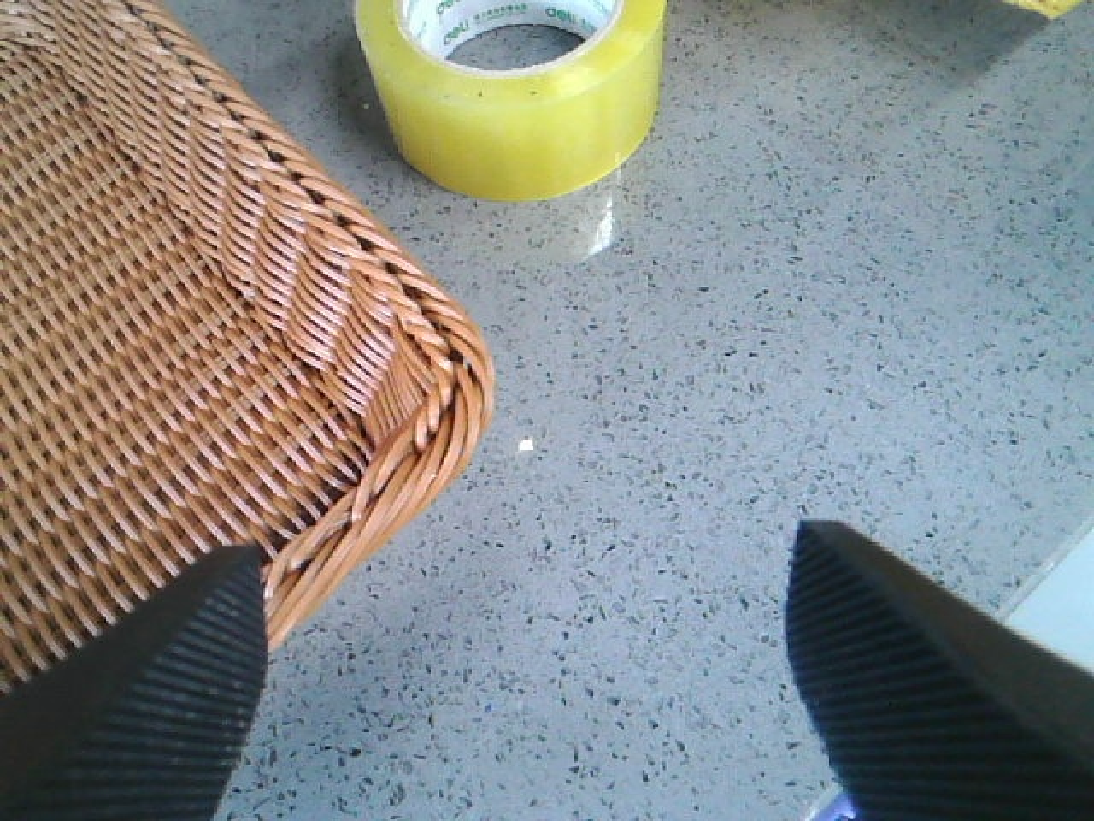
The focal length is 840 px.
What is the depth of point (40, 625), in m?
0.243
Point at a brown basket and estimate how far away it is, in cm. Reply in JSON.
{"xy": [190, 342], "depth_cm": 28.7}
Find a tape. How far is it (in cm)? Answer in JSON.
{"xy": [510, 88], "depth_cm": 28.0}
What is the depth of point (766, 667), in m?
0.237
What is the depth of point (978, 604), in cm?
24.1
